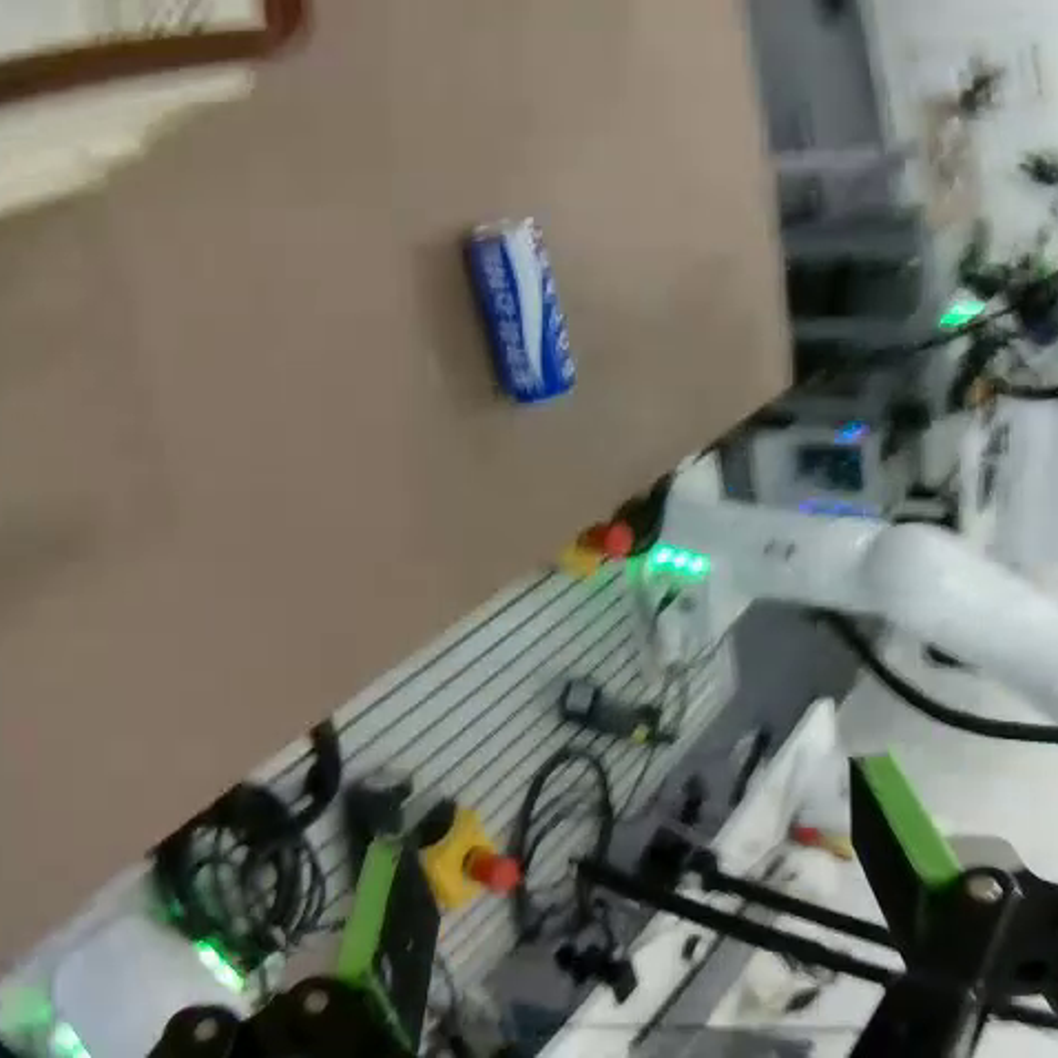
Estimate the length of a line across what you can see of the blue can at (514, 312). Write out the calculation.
Physical span ≈ 5.2 cm
Endpoints: (485, 320), (556, 302)
Span in the image = √((556 - 485)² + (320 - 302)²) = 73 px
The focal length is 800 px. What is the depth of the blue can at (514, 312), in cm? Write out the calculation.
Depth = focal length × physical span / span in the image = 800 × 5.2 / 73 = 57.0 cm
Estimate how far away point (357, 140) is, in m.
0.435
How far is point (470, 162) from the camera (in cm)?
51.2
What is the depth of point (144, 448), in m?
0.373
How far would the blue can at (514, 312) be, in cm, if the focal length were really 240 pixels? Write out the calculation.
Depth = focal length × physical span / span in the image = 240 × 5.2 / 73 = 17.1 cm
